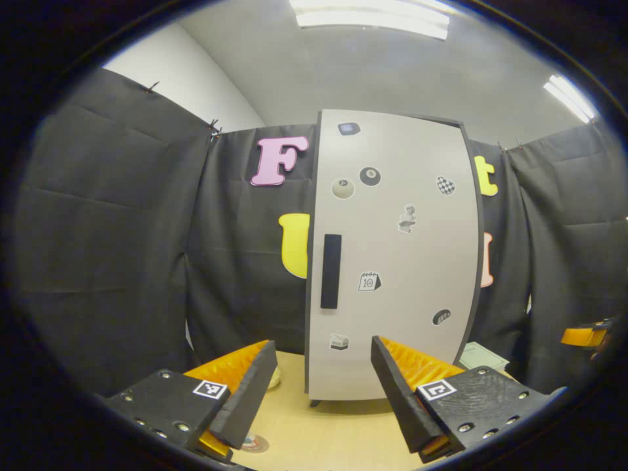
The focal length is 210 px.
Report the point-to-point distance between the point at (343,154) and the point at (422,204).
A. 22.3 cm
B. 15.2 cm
A
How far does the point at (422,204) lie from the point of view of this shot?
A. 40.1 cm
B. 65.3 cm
A
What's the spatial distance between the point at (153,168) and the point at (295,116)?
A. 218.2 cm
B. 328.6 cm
A
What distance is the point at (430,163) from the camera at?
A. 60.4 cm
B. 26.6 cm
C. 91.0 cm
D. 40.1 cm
D
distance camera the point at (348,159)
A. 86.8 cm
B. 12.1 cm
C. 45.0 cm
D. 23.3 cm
C
